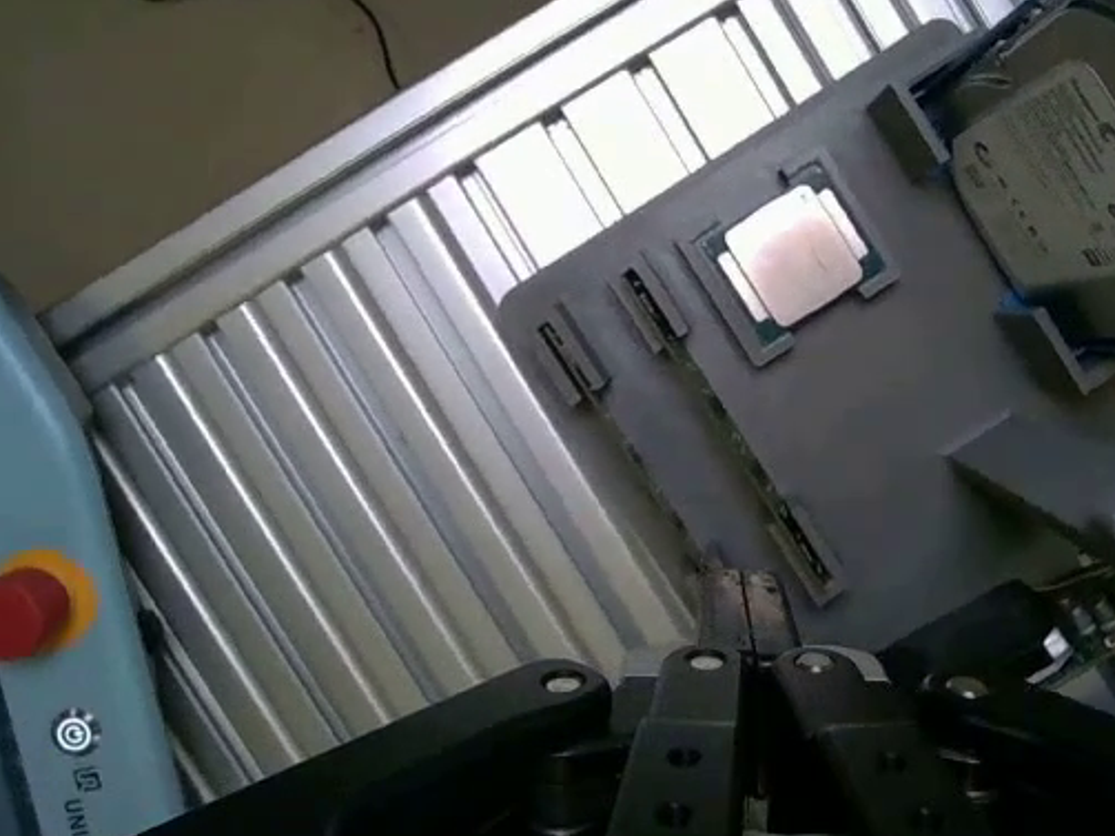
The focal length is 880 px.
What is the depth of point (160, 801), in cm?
31.2
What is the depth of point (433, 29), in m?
1.164
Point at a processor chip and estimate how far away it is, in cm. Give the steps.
Position in the image: (794, 253)
Edges: (737, 291), (850, 221)
Apparent span = √((850 − 737)² + (291 − 221)²) = 133 px
Actual span ≈ 4.9 cm
Distance = focal length × actual span ÷ apparent span = 880 × 4.9 ÷ 133 = 32.4 cm
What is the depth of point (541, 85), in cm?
33.8
